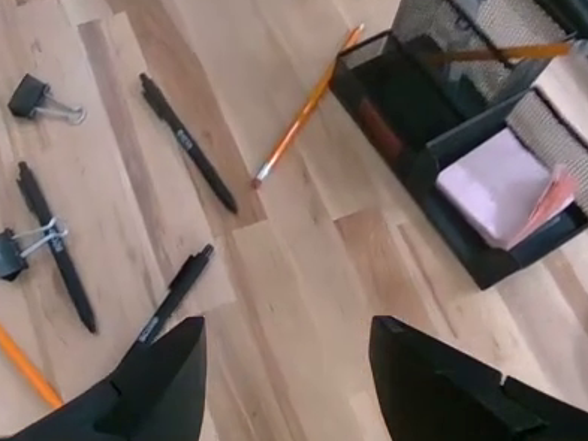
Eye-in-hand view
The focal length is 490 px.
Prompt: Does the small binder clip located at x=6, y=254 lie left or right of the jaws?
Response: left

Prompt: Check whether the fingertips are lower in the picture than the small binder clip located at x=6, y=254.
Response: yes

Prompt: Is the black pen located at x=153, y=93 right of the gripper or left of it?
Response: left

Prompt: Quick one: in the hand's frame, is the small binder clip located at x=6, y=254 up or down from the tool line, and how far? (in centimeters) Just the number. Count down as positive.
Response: 6.4

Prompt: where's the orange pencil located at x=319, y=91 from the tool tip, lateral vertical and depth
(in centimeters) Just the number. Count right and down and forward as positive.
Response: (4.4, -3.9, 31.6)

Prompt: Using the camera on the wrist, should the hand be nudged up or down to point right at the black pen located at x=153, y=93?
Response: up

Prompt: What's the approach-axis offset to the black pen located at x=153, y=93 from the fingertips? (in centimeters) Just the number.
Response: 30.8

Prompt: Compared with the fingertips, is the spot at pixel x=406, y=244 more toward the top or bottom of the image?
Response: top

